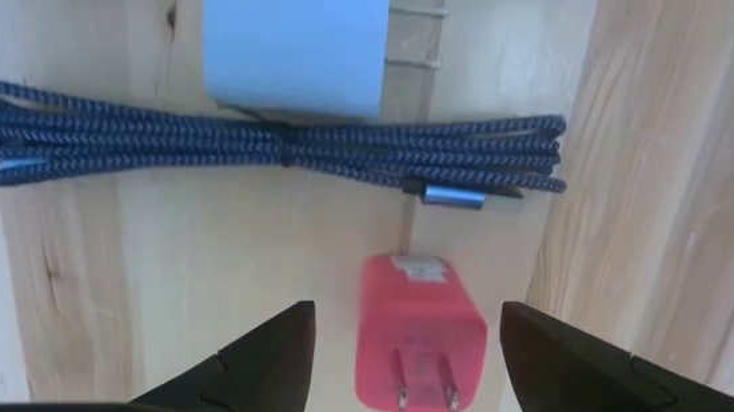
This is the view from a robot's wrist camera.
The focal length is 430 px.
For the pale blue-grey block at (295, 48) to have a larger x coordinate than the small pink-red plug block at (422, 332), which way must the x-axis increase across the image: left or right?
left
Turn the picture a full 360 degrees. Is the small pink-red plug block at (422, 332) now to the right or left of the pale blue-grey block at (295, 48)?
right
